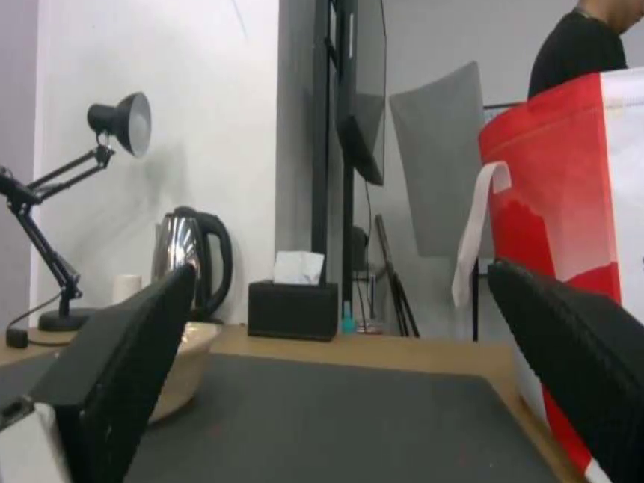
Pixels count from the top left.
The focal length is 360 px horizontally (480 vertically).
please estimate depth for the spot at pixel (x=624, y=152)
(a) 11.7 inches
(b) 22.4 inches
(a) 11.7 inches

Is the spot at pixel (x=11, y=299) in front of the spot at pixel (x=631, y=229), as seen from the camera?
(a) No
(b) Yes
(a) No

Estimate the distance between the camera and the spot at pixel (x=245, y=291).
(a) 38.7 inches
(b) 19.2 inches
(a) 38.7 inches

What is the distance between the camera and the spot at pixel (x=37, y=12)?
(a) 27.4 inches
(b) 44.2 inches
(b) 44.2 inches

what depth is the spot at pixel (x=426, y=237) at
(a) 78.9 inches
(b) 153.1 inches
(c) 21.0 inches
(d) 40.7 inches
(a) 78.9 inches

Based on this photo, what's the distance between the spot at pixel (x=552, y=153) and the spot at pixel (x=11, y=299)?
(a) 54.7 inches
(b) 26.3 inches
(a) 54.7 inches

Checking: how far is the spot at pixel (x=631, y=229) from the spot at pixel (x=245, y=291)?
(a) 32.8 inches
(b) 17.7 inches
(a) 32.8 inches

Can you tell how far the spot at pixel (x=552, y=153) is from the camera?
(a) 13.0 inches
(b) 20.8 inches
(a) 13.0 inches

